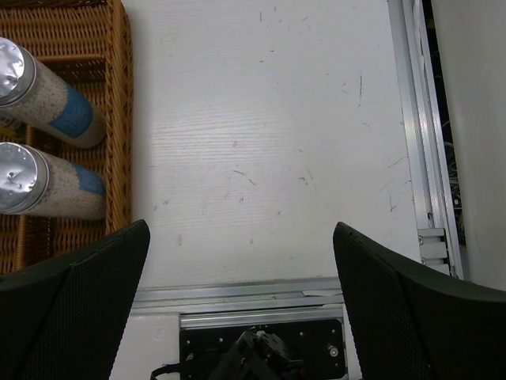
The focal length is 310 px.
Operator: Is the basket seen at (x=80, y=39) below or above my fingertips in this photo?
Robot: above
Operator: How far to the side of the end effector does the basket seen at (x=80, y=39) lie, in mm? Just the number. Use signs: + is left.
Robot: 234
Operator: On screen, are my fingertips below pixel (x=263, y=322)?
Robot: no
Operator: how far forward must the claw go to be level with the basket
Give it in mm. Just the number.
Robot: 349
